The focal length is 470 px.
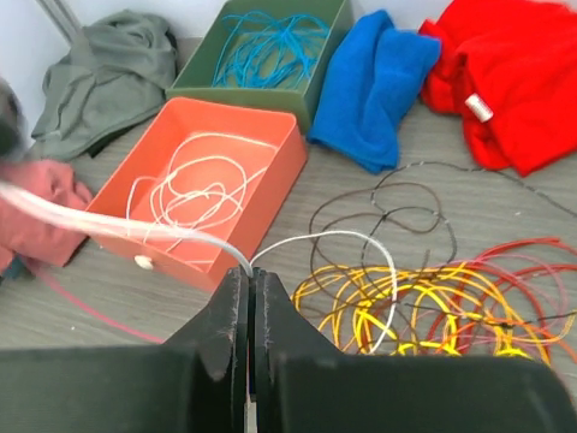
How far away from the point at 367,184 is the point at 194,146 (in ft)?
0.763

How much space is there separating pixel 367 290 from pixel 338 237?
0.066 meters

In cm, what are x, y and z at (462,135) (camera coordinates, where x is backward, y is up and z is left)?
(-49.7, 8.4, -17.9)

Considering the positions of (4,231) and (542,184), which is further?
(4,231)

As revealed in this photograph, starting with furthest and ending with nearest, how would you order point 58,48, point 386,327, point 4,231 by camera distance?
point 58,48 → point 4,231 → point 386,327

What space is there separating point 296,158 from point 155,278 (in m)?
0.199

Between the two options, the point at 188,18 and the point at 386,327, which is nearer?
the point at 386,327

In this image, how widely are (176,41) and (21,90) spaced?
0.887ft

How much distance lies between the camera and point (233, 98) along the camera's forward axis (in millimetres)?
544

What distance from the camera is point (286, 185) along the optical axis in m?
0.505

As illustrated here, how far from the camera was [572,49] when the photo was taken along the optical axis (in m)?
0.456

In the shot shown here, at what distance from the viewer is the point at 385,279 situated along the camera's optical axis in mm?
425

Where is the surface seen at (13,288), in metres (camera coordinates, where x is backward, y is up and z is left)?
(-0.548, -0.087, 0.333)

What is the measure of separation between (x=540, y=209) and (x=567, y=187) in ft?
0.112

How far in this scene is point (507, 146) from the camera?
448 millimetres

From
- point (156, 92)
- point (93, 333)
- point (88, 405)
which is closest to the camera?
point (88, 405)

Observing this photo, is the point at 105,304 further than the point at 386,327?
Yes

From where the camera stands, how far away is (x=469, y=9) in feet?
1.744

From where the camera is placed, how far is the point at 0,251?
52.0cm

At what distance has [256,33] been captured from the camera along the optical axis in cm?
66.8

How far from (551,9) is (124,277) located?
0.536 m

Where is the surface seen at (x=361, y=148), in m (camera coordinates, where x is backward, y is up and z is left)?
(-0.480, 0.068, -0.072)

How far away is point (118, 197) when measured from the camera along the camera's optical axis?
53.4 cm
